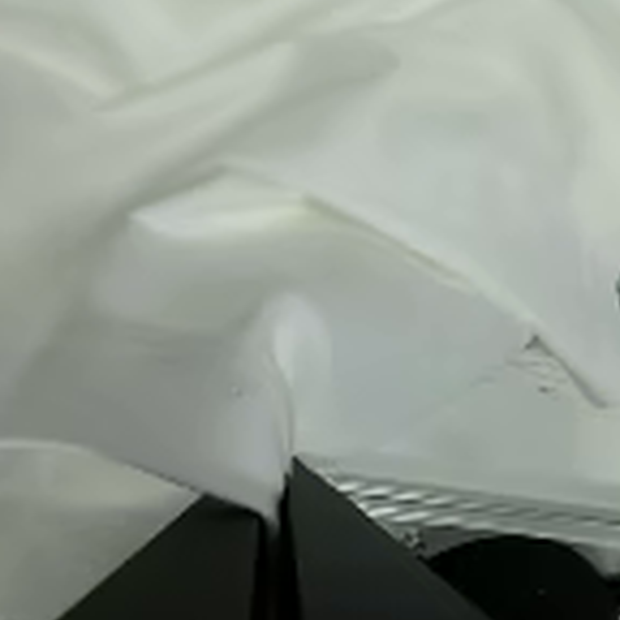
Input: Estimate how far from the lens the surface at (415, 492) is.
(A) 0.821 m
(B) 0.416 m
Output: B
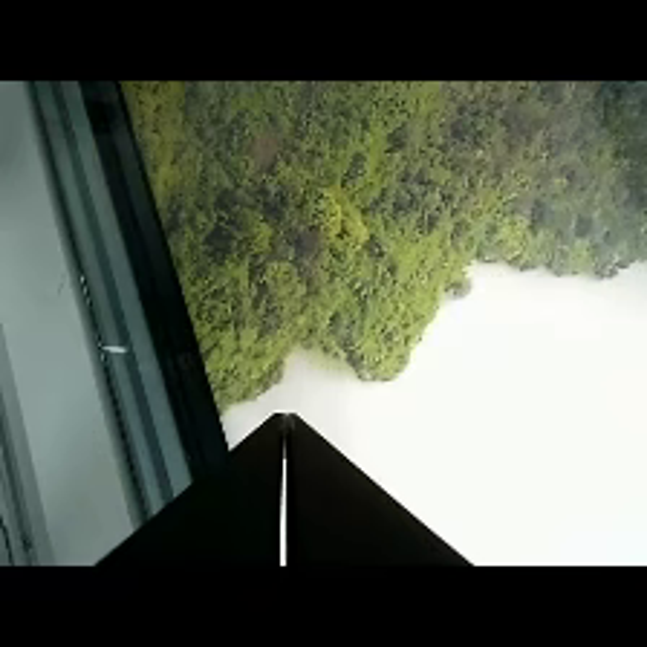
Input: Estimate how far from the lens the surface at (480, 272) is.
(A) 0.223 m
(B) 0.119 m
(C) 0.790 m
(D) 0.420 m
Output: D
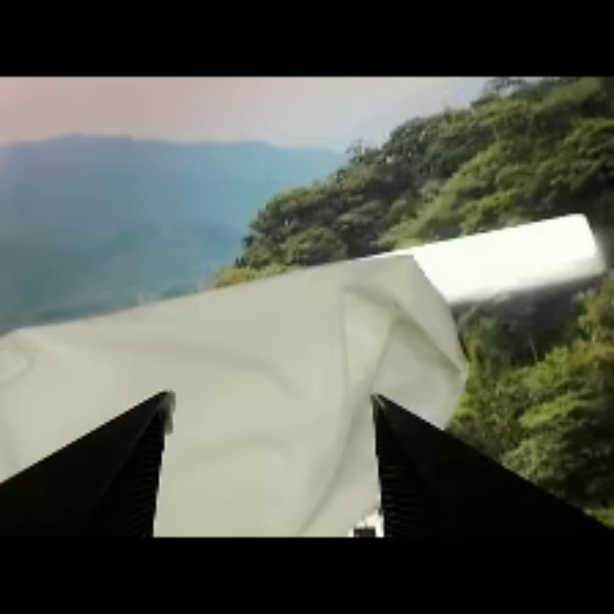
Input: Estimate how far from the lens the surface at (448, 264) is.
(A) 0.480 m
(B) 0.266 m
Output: A
